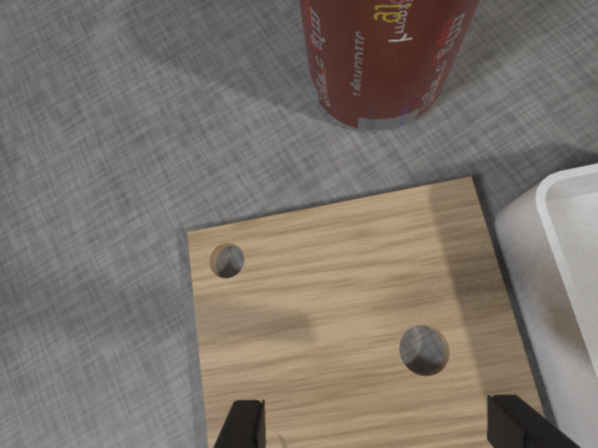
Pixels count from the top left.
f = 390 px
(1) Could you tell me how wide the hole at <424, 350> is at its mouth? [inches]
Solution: 0.9
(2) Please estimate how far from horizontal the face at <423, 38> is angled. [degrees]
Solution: 90
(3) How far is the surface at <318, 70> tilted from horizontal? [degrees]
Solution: 90
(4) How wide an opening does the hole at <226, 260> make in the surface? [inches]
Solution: 0.7
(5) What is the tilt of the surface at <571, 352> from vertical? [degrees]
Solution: 0
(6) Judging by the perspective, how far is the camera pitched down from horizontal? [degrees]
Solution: 75
